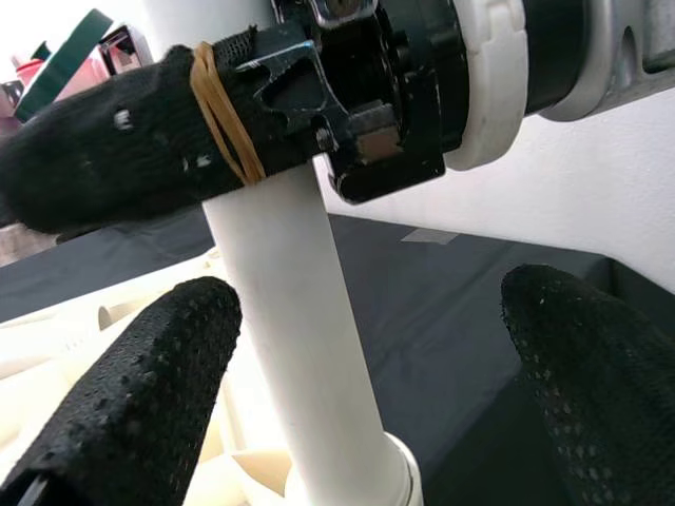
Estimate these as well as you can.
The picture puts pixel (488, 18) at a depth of 7.4 centimeters.
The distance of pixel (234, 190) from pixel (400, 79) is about 4.2 centimeters.
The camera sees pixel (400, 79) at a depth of 7.8 centimeters.
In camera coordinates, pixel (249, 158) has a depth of 8.1 centimeters.
